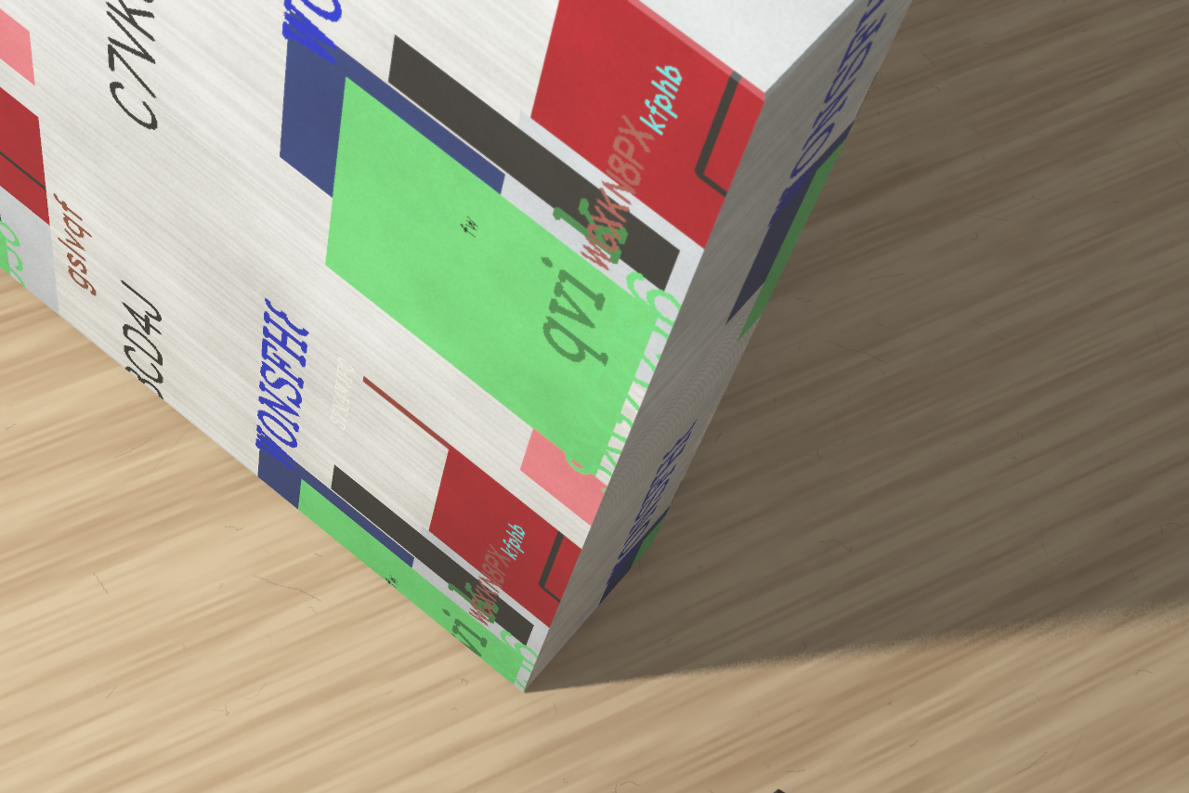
The estimated depth of point column 28, row 707 from the camera is 55.0 cm.
Of the two, point column 226, row 529 and point column 389, row 327, the one nearest the camera is point column 389, row 327.
Between point column 464, row 488 and point column 176, row 253, the distance is 9.0 cm.
Comparing how far point column 503, row 57 and point column 74, row 174 are from the camera, the farther is point column 74, row 174.
